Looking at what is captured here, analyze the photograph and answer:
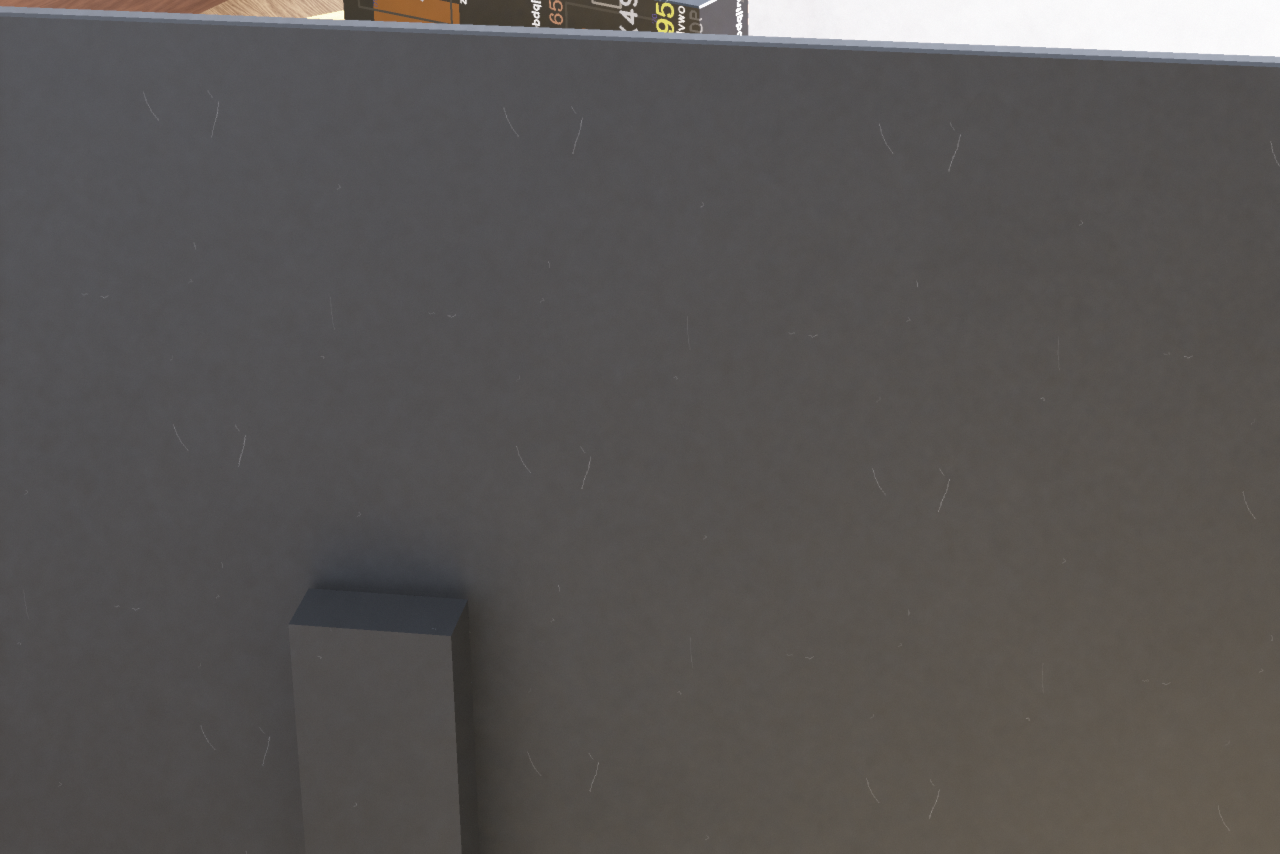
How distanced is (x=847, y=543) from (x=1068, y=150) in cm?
15.3

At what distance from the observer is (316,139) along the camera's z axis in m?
0.948

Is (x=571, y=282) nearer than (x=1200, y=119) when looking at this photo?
No

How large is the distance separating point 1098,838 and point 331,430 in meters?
0.289

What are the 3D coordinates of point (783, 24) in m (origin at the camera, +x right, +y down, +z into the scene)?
(0.248, -0.696, 5.223)

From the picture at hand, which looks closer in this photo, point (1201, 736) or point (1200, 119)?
point (1200, 119)

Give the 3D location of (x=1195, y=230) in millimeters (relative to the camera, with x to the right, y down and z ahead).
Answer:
(168, -59, 911)

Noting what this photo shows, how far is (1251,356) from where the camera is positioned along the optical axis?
0.926m

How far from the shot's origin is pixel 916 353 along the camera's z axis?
944 millimetres

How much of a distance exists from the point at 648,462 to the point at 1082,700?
0.162 metres

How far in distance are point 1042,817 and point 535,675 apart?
0.579ft

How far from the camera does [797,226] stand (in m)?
0.933

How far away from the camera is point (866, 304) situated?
0.940 meters

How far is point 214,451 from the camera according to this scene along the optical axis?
3.291 feet

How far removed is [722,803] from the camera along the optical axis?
1028 millimetres

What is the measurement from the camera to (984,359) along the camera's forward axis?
941mm

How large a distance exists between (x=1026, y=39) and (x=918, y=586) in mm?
4128

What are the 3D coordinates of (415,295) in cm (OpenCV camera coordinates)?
(-7.2, -4.2, 96.6)

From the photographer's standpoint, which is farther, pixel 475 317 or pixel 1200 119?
pixel 475 317

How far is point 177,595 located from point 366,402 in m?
0.105

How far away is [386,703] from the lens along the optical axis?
3.289ft
